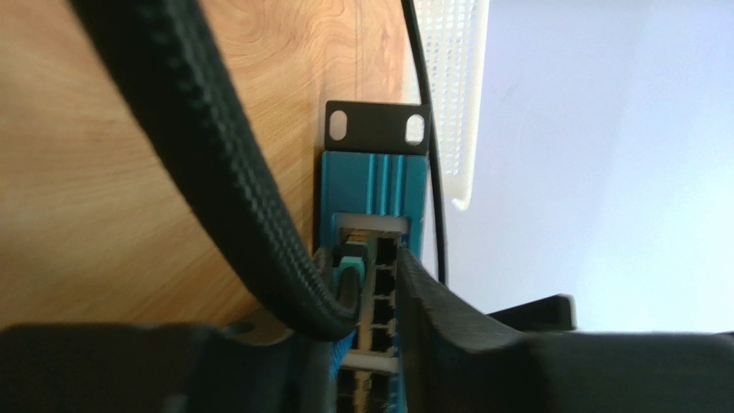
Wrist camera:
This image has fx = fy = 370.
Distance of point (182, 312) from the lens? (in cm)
The z-distance from the camera to point (182, 312) is 7.1 centimetres.
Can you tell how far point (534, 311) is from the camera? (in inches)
Point (534, 311) sits 9.9 inches from the camera.
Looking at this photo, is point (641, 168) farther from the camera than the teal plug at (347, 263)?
yep
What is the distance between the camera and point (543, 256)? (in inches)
From the viewpoint of this photo, point (543, 256) is 30.0 inches away.
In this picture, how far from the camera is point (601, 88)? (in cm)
In camera coordinates, point (601, 88) has a depth of 68.5 centimetres.
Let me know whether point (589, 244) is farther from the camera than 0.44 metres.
yep
